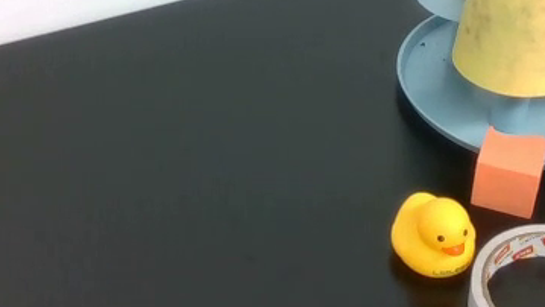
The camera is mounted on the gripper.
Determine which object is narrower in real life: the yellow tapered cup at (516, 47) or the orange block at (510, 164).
orange block

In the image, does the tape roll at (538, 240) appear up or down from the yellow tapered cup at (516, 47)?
down

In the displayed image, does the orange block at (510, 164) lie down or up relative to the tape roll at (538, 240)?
up

